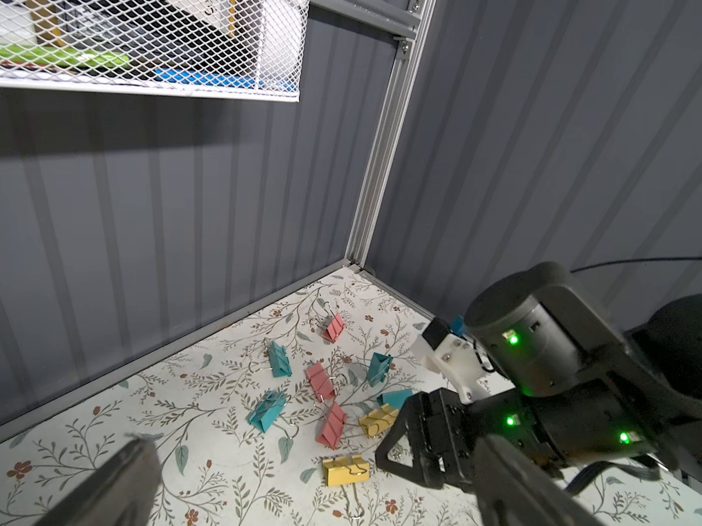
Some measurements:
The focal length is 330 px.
> If the arm picks up objects in order from the left of the image to the right, which does it grab first, the pale yellow binder clip at [379, 419] or the blue clip at [273, 403]?
A: the pale yellow binder clip B: the blue clip
B
> In a frame centered on the pale yellow binder clip at [379, 419] with image x pointing right, is the x coordinate of the blue clip at [273, 403] positive or negative?
A: positive B: negative
B
